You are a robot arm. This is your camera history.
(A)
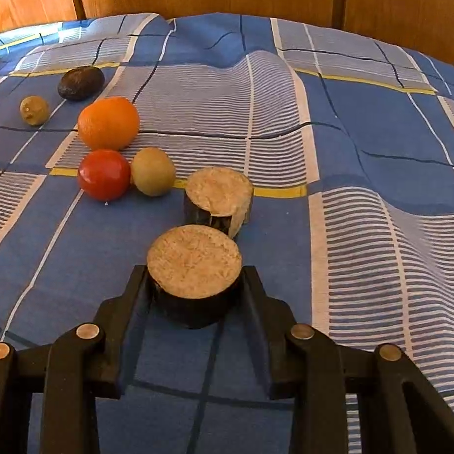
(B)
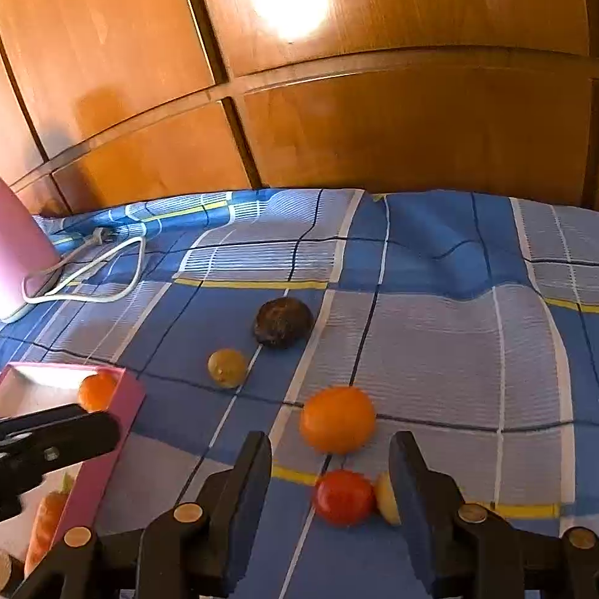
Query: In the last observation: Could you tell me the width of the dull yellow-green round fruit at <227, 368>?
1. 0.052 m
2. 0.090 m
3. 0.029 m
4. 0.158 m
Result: 3.
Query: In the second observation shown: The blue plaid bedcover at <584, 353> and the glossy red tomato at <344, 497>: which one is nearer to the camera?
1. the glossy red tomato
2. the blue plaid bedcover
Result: 1.
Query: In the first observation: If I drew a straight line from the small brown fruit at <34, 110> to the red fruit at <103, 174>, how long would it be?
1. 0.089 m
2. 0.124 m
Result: 2.
